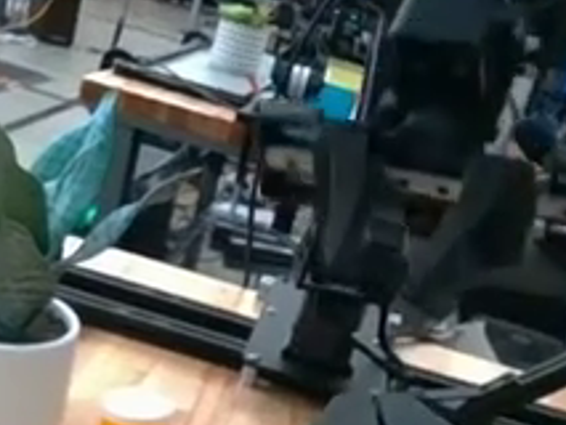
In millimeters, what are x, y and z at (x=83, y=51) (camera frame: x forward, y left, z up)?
(5362, 1204, 964)

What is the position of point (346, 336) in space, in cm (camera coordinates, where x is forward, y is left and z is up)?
(74.3, -5.6, -10.8)

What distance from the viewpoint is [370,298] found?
28.95 inches

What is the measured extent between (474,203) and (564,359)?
1.175 ft

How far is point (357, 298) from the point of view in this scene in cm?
73.7

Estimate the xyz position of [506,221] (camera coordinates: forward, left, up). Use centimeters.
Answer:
(41.7, -10.9, -0.5)

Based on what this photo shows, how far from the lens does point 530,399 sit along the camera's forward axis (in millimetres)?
736

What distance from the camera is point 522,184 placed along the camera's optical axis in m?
0.416

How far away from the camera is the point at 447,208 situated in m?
0.445

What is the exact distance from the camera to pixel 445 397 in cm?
74.5

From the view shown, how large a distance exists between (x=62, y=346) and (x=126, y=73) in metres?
1.478

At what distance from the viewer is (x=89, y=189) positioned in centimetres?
58.2

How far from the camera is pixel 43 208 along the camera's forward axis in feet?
1.679

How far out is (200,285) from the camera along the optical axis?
2.965 ft
